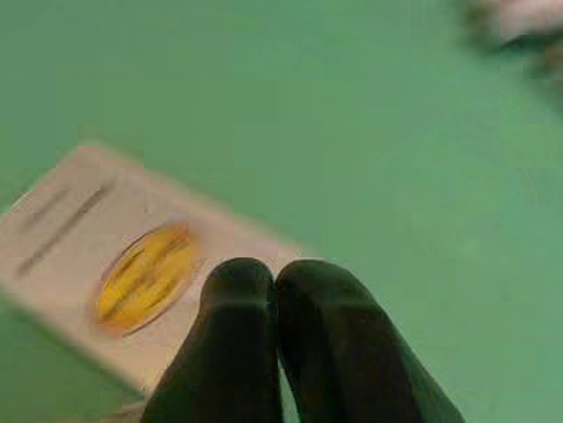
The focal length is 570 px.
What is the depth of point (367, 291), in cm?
8.7
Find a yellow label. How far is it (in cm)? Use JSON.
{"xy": [148, 277], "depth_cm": 17.0}
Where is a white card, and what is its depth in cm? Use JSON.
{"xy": [109, 249], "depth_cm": 18.0}
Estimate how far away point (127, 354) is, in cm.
16.0
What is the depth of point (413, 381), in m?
0.07
